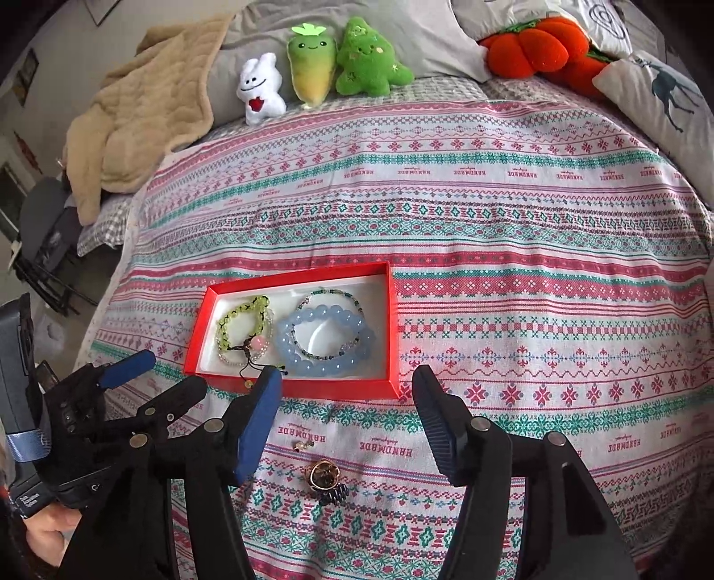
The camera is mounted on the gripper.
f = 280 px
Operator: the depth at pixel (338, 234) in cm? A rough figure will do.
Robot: 29 centimetres.
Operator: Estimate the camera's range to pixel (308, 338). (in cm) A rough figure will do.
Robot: 21 centimetres.
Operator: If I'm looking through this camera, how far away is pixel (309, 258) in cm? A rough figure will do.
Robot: 30 centimetres.
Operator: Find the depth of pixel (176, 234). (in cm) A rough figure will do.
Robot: 39 centimetres.
